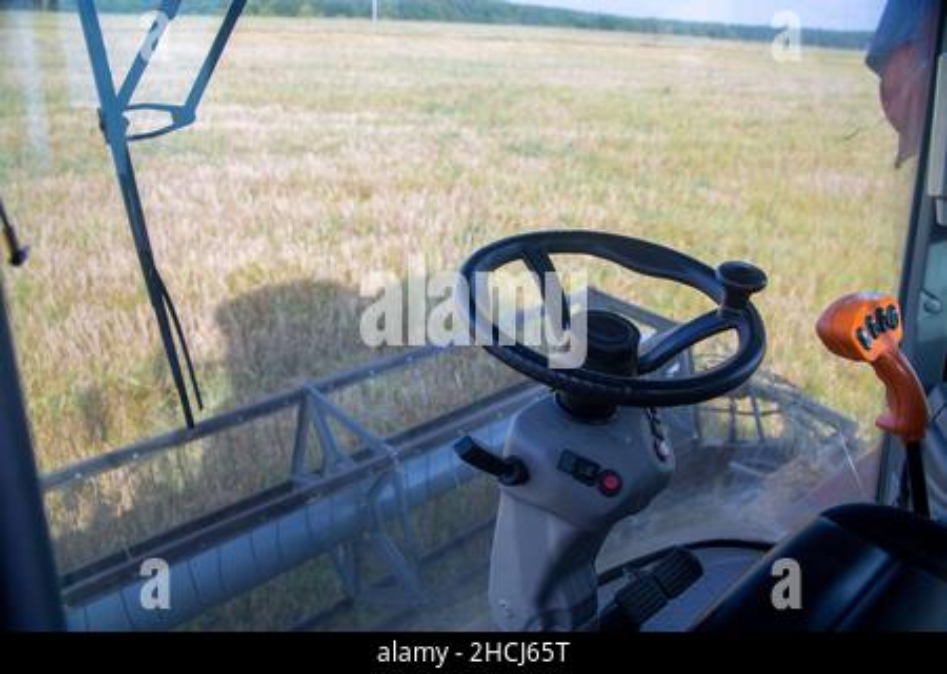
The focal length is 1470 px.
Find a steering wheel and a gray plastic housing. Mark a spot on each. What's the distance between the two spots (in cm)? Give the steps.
Steering wheel: pixel (617, 331), depth ≈ 179.9 cm
Gray plastic housing: pixel (567, 512), depth ≈ 188.4 cm
Gap across the image ≈ 23.8 cm
Depth gap = 188.4 - 179.9 = 8.5 cm
Total distance = sqrt(gap across the image^2 + depth gap^2) = sqrt(23.8^2 + 8.5^2) = 25.3 cm
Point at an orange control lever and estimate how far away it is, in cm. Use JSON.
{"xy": [882, 352], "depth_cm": 183.0}
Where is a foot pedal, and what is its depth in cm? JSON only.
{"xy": [651, 590], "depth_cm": 202.5}
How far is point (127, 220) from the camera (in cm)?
176.0
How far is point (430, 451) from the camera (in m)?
2.27
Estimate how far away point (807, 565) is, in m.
1.70
